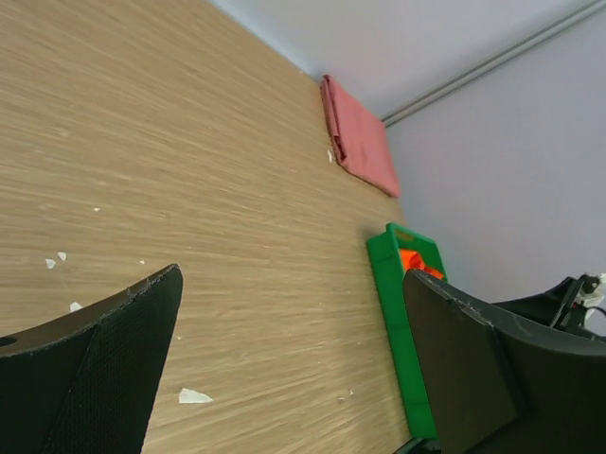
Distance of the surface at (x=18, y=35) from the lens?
0.315 m
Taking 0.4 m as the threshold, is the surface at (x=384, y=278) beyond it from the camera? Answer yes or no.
yes
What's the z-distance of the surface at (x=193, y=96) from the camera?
0.467 m
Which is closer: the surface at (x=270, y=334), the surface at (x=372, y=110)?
the surface at (x=270, y=334)
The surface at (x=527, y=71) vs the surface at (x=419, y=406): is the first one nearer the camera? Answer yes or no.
no
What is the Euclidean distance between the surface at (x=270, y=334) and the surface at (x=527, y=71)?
0.832 m
